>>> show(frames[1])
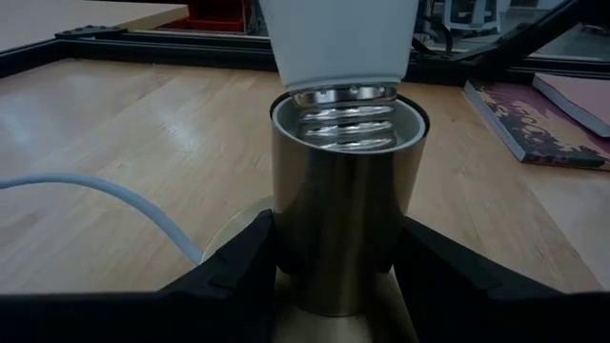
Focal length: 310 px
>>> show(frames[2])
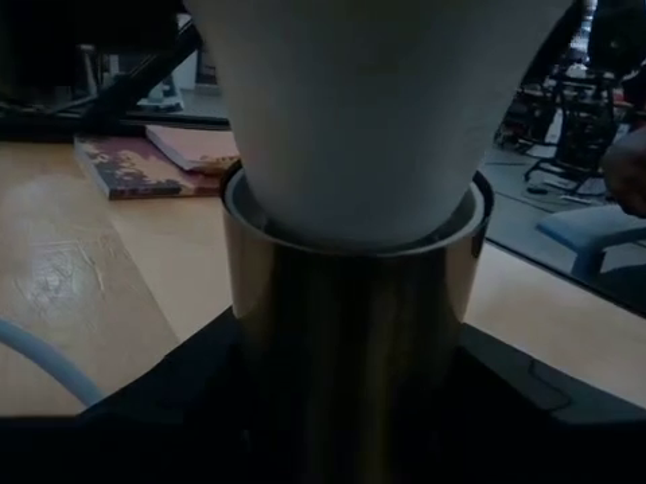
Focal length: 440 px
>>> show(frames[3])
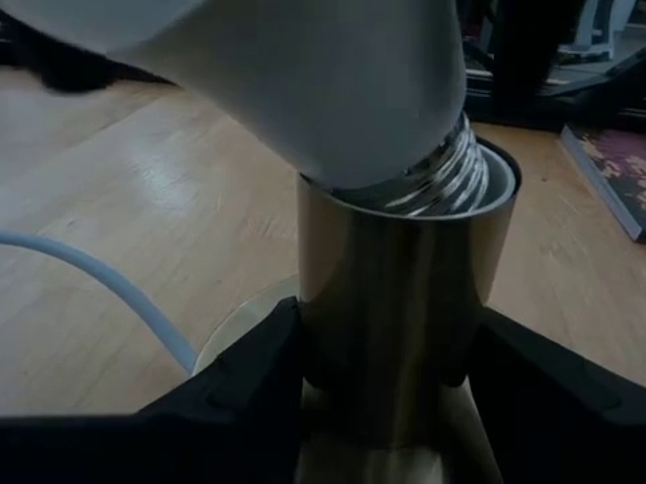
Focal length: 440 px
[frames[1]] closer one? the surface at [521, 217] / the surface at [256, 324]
The surface at [256, 324].

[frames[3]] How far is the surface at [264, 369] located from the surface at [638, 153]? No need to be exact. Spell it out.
Three hundred eight millimetres.

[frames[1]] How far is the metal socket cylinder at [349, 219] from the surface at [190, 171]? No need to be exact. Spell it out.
One hundred forty millimetres.

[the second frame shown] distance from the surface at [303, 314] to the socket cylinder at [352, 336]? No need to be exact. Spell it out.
Eight millimetres.

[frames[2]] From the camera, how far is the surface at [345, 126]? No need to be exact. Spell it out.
Fifty millimetres.

